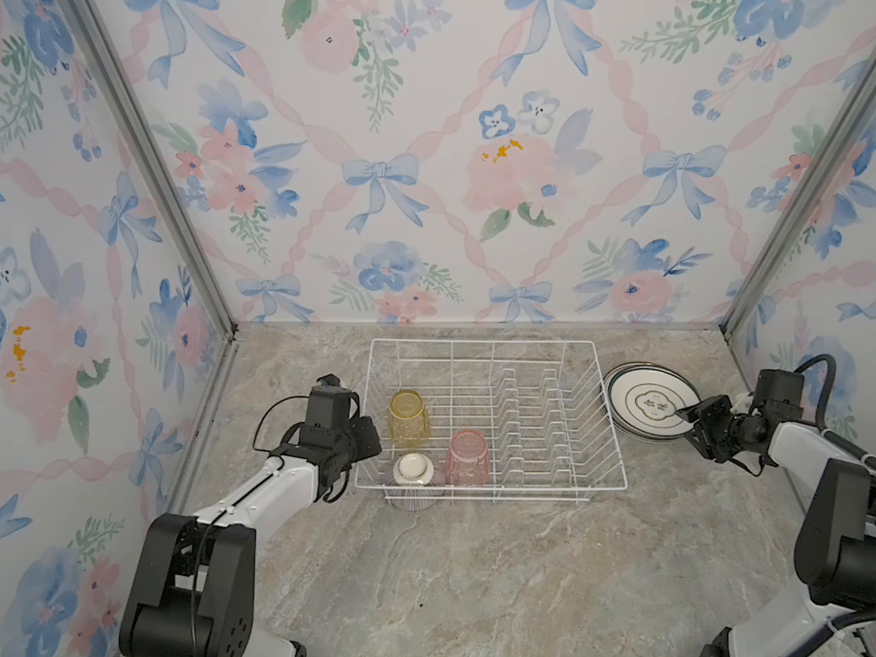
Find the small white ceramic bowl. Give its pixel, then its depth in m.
(410, 468), 0.909 m
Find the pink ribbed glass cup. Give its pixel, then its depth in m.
(469, 460), 0.876 m
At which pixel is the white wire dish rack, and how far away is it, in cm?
(472, 421), 106.3 cm
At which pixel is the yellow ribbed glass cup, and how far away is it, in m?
(409, 424), 0.946 m
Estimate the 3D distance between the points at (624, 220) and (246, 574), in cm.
94.0
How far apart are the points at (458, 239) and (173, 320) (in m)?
0.596
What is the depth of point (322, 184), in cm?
99.7
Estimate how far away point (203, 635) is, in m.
0.440
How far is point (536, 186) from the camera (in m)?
1.004
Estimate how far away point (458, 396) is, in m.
1.096
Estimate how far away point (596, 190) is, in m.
1.004
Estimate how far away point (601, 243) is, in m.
1.100
